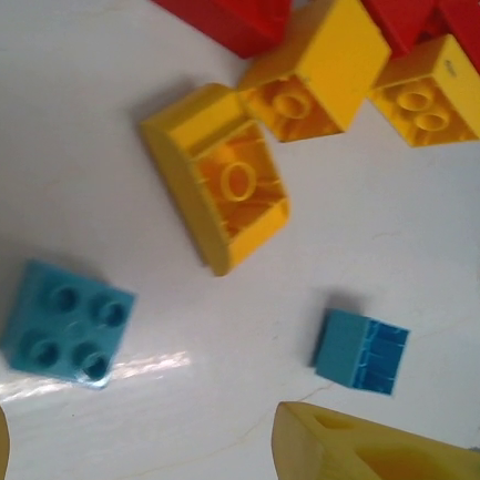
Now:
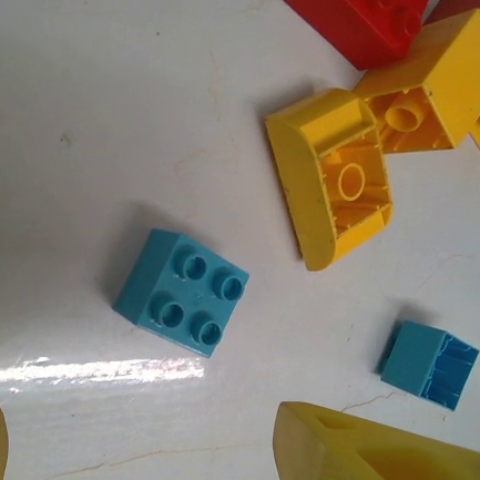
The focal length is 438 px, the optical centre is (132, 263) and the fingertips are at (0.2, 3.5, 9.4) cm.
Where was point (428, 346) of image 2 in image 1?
[355, 334]
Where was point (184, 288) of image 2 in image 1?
[58, 323]
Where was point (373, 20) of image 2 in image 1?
[239, 9]
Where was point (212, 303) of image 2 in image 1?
[94, 333]
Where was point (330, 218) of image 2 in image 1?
[218, 224]
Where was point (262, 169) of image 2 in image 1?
[145, 177]
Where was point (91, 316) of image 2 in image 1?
out of view
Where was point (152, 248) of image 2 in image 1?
[27, 281]
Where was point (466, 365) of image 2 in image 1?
[397, 347]
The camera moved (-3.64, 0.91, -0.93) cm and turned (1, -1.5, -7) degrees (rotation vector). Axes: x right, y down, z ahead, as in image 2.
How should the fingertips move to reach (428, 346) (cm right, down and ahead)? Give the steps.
Match in image 1: (355, 334)
Lens distortion: small
Without the rotation = (355, 334) rotated by (-1, 1.5, 7) degrees = (359, 371)
Disparity in x = 359 - 428 = -69 px
Pixels from centre = 359 - 132 = 227 px
Depth = (focal length · move right - pixels from centre · move ahead) / disparity = (438 · (-3.64) - 227 · (-0.93)) / (-69) = (-1594.32 - (-211.11)) / (-69) = -1383.21 / (-69) = 20.0 cm
Right of the camera ≈ 13.7 cm
Down from the camera ≈ 3.9 cm
From the fingertips = (right, down, depth) - fingertips = (13.7, 3.9, 20.0) - (0.2, 3.5, 9.4) = (13.5, 0.4, 10.6) cm
Would the fingertips close on that exact spot? no
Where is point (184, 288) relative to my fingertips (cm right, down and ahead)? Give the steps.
Match in image 1: (58, 323)
Lens distortion: small
Without the rotation = (58, 323) rotated by (-1, 1.5, 7) degrees = (62, 322)
Disparity in x = 62 - 184 = -122 px
Pixels from centre = 62 - 132 = -70 px
Depth = (focal length · move right - pixels from centre · move ahead) / disparity = (438 · (-3.64) - (-70) · (-0.93)) / (-122) = (-1594.32 - 65.1) / (-122) = -1659.42 / (-122) = 13.6 cm
Right of the camera = (x - centre x) · depth / focal length = (184 - 132) · 13.6 / 438 = 1.6 cm
Down from the camera = (y - centre y) · depth / focal length = (288 - 263) · 13.6 / 438 = 0.8 cm
From the fingertips = (right, down, depth) - fingertips = (1.6, 0.8, 13.6) - (0.2, 3.5, 9.4) = (1.4, -2.7, 4.2) cm
Would the fingertips close on that exact spot? no
